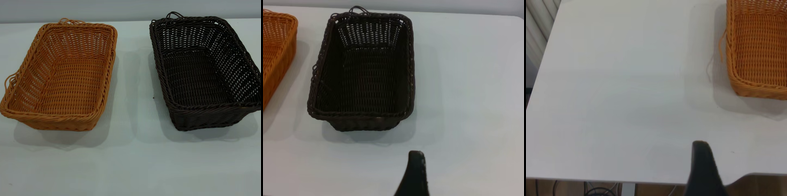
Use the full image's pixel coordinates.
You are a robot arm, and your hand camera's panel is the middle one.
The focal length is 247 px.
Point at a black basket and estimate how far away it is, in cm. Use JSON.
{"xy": [365, 69], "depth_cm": 60.6}
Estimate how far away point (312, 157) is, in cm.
49.5
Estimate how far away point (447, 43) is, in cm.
65.8
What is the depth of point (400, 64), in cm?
57.0
